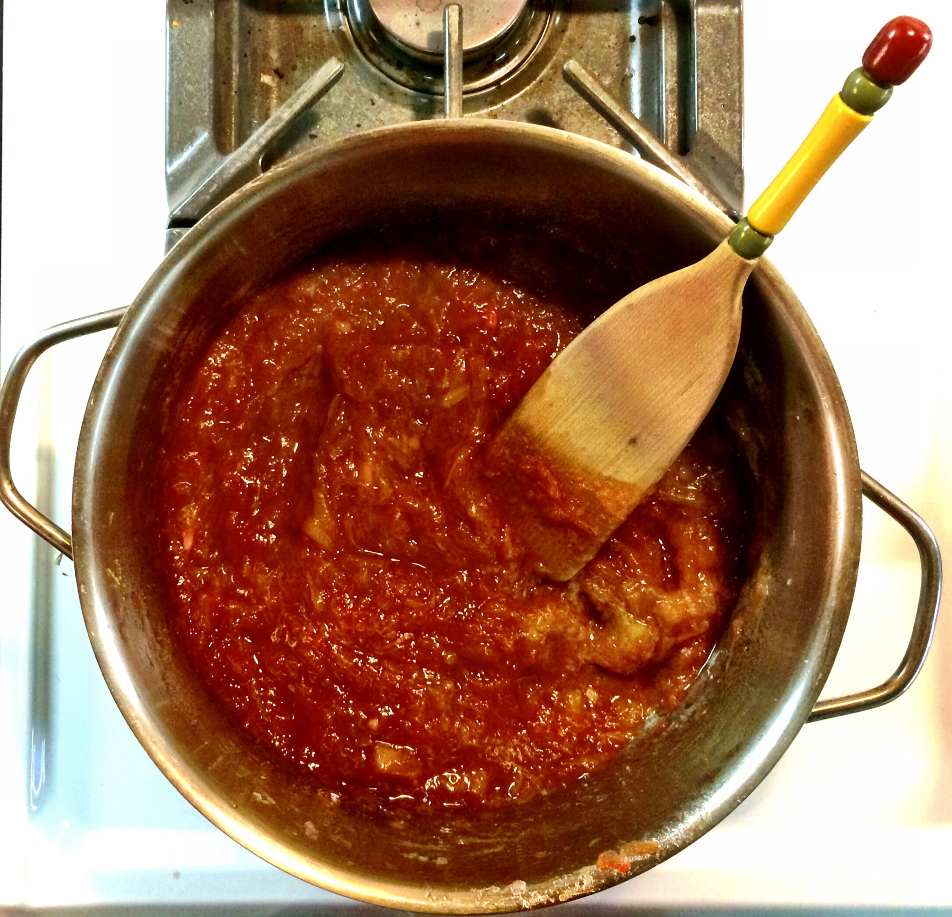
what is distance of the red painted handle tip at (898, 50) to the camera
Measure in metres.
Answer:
0.382 m
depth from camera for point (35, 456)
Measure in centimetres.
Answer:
55.6 cm
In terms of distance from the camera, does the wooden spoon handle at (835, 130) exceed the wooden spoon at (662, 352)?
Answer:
no
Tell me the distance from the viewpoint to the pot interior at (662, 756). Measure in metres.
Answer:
0.517 m
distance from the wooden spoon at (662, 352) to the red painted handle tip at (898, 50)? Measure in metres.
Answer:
0.141 m
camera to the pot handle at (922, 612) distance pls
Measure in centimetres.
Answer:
48.6 cm
